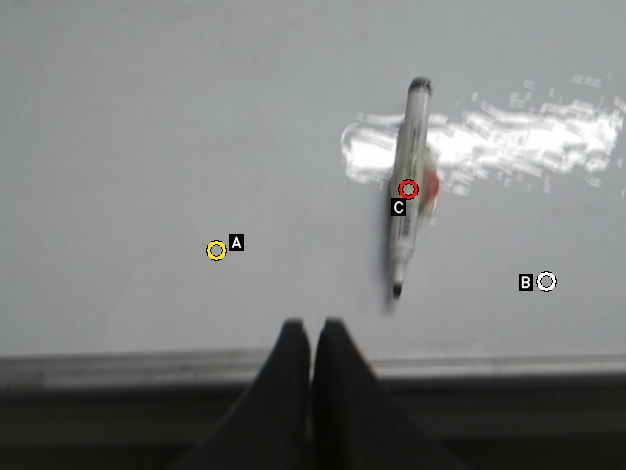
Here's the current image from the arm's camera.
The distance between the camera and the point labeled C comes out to 0.30 meters.
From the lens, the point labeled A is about 0.32 meters away.
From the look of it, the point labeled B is 0.31 meters from the camera.
